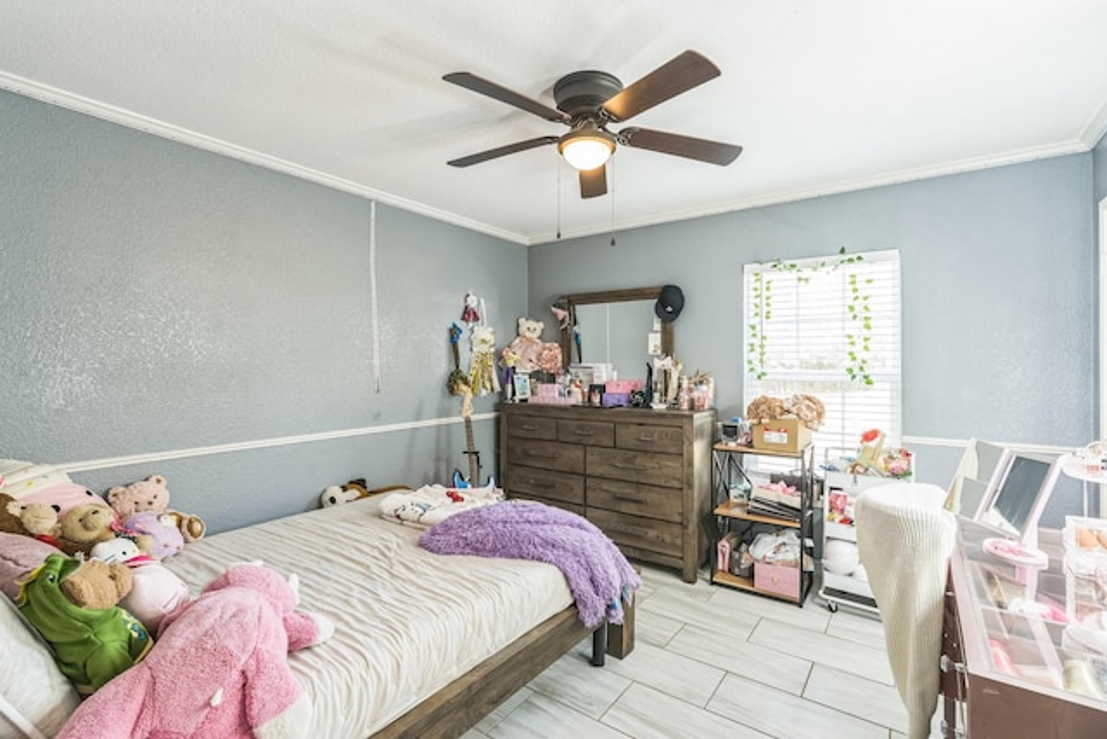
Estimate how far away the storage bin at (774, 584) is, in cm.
305.7
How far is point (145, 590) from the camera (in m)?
1.392
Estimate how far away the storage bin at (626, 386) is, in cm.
389.5
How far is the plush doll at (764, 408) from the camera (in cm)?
320.4
